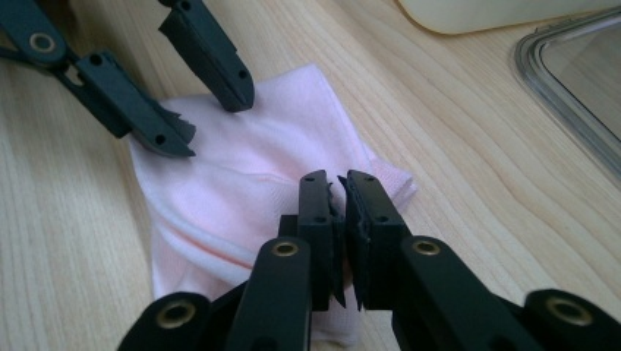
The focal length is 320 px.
Of point [387, 141] and point [290, 103], the one in front from the camera's view is point [290, 103].
Of point [161, 87] and point [293, 208], the more remote from the camera is point [161, 87].
In this image, the depth of point [460, 34] is roughly 0.19 meters.
From the lens, point [355, 199] is about 0.08 meters away.
Measured from the camera, point [246, 154] is 0.11 meters away.
